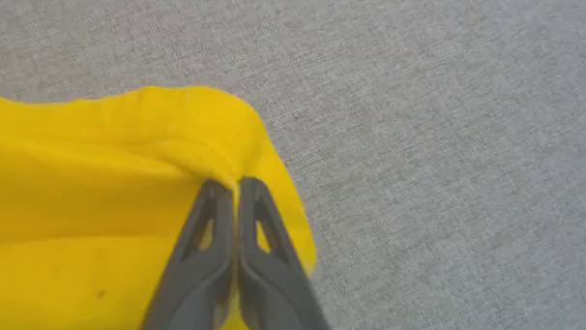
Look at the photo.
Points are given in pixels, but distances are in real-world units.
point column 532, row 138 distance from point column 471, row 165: 0.028 meters
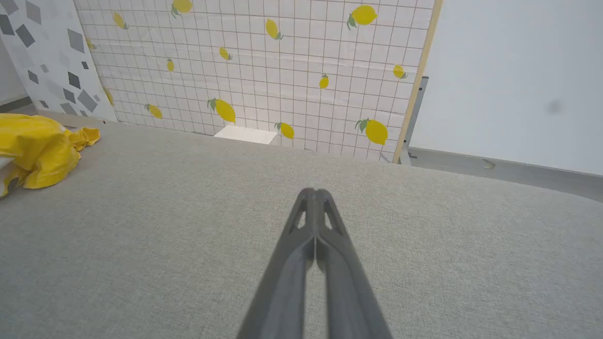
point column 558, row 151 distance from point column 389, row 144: 0.703 meters
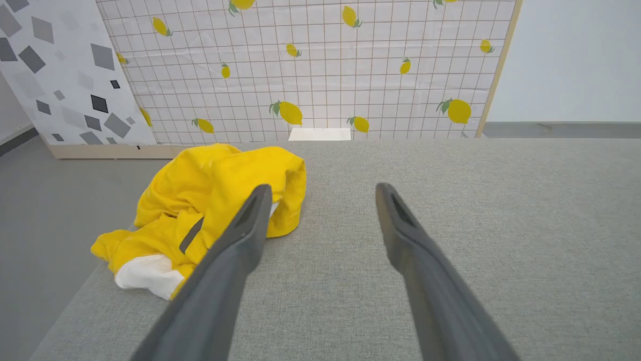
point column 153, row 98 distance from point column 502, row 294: 1.119 meters
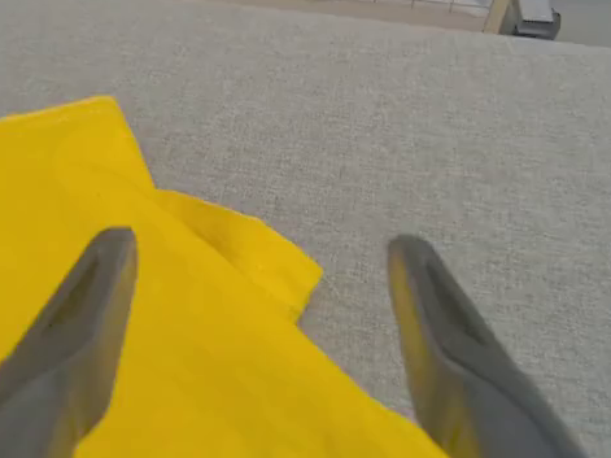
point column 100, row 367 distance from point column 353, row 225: 0.157 meters
